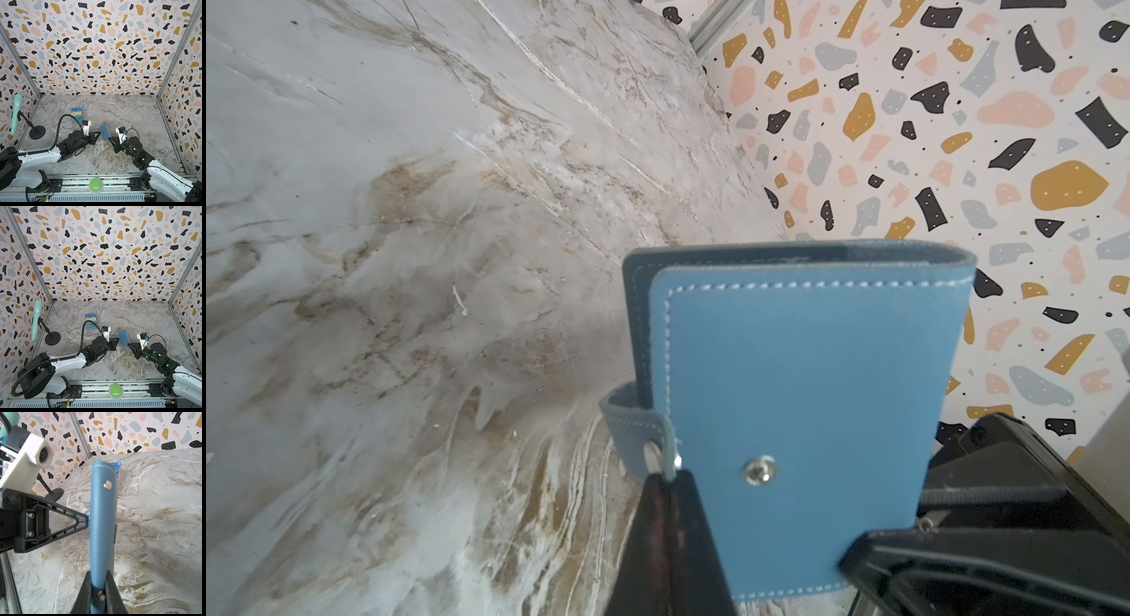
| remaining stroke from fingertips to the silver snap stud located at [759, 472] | 1.0 cm |
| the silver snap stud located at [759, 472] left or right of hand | Right |
